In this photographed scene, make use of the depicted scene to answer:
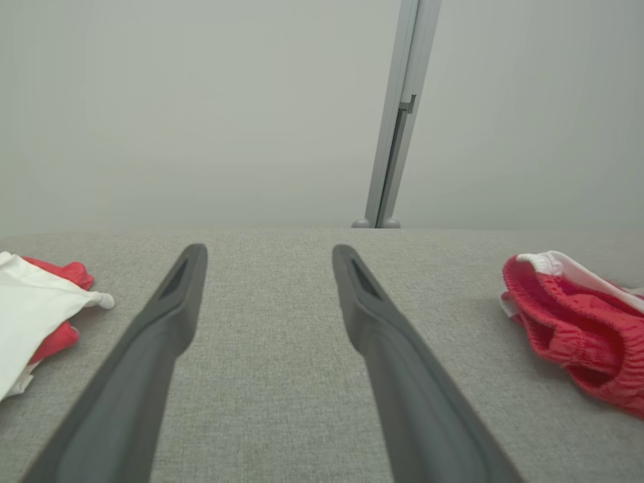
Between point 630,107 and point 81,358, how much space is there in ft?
3.272

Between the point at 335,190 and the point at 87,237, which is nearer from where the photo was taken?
the point at 87,237

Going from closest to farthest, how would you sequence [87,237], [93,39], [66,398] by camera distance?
[66,398] → [87,237] → [93,39]

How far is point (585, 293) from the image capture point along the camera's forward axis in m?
0.240

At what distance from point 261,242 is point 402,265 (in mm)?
156

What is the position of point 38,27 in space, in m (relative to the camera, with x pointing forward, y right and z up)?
(0.467, -0.472, 0.361)

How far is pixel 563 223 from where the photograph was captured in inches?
32.58

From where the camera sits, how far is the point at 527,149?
2.363ft

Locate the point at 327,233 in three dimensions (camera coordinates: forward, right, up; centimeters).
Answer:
(41.7, 0.6, 1.0)

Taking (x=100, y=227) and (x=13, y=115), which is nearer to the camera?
(x=13, y=115)

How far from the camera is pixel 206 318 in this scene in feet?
0.830

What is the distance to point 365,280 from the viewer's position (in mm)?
93

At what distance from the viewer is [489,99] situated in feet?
2.152

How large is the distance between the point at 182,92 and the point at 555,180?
0.796 m

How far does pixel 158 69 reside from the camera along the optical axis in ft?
1.752

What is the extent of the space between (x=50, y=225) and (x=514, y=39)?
986mm

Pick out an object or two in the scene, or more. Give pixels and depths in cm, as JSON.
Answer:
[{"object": "garment", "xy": [602, 335], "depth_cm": 22.1}]

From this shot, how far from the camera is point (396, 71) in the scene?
60.9 centimetres
